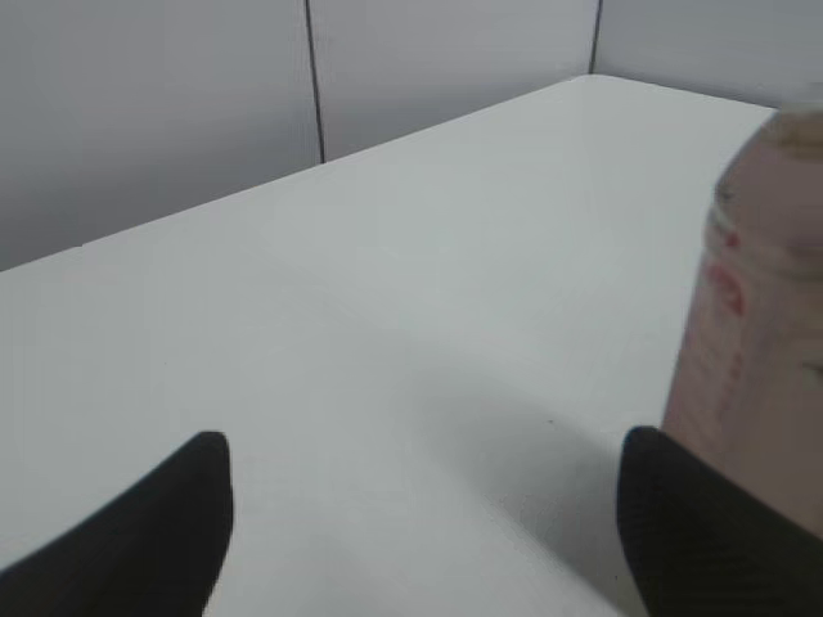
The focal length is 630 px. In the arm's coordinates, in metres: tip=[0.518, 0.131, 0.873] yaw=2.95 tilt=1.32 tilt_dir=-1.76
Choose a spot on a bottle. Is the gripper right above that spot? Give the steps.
Bottle: pixel (759, 321)
Spot straight below the gripper: below the image
Offset right in the image ≈ 0.079 m
Offset up in the image ≈ 0.042 m
Image right, in the arm's axes = (cos(yaw), sin(yaw)) = (cos(2.95), sin(2.95)) = (-0.982, 0.190)
Image up, in the arm's axes = (-sin(yaw), cos(yaw)) = (-0.190, -0.982)
Move = offset right · image right + offset up · image up = 0.079 · (-0.982, 0.190) + 0.042 · (-0.190, -0.982) = (-0.086, -0.026) m
Target = tip + move = (0.518, 0.131) + (-0.086, -0.026) = (0.432, 0.105) m
Length of the move = √((-0.086)² + (-0.026)²) = 0.090 m
Lined up (within 0.02 m)? 0.090 ≥ 0.02, so no
